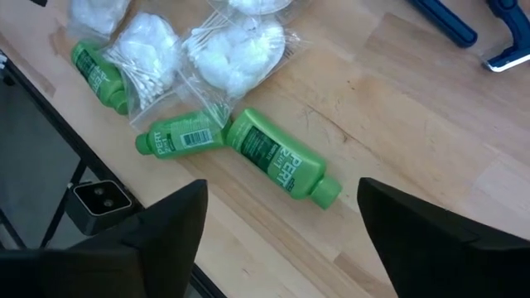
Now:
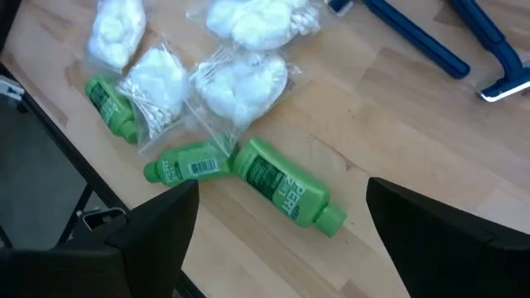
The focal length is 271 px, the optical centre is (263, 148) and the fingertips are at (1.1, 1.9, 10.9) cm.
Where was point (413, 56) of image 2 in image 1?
[417, 22]
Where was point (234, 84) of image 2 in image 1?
[229, 52]
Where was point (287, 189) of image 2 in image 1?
[283, 161]
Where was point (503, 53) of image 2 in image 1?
[514, 19]
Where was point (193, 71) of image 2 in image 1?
[185, 38]
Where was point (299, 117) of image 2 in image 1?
[296, 88]
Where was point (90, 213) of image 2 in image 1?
[81, 185]
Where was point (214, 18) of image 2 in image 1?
out of view
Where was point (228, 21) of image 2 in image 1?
out of view
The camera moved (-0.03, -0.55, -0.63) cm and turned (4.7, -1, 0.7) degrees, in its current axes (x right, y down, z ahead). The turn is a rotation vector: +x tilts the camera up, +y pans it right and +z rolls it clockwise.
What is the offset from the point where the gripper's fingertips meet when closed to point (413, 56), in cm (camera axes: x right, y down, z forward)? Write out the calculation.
Match in image 1: (417, 22)
Lens distortion: small
Without the rotation = (417, 22) rotated by (-4.7, 1, -0.7) degrees = (417, 45)
Shift in y = 45 - 56 = -11 px
Pixels from centre = 45 - 148 = -103 px
Depth = (focal length · move down - pixels from centre · move ahead) / shift = (271 · (-0.55) - (-103) · (-0.63)) / (-11) = (-149.05 - 64.89) / (-11) = -213.94 / (-11) = 19.4 cm
Right of the camera ≈ 10.9 cm
Down from the camera ≈ -6.7 cm
From the fingertips = (right, down, depth) - fingertips = (10.9, -6.7, 19.4) - (1.1, 1.9, 10.9) = (9.8, -8.6, 8.5) cm
If I closed now, would that point be between the fingertips? no
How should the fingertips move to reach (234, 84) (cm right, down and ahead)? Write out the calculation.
Match in image 1: (229, 52)
Lens distortion: small
Without the rotation = (229, 52) rotated by (-4.7, 1, -0.7) degrees = (234, 77)
Shift in y = 77 - 84 = -7 px, too small to triangulate
Depth ≈ 23.0 cm
Right of the camera = (x - centre x) · depth / focal length = (234 - 263) · 23.0 / 271 = -2.5 cm
Down from the camera = (y - centre y) · depth / focal length = (84 - 148) · 23.0 / 271 = -5.4 cm
From the fingertips = (right, down, depth) - fingertips = (-2.5, -5.4, 23.0) - (1.1, 1.9, 10.9) = (-3.6, -7.3, 12.1) cm
If I closed now, would that point be between the fingertips? no
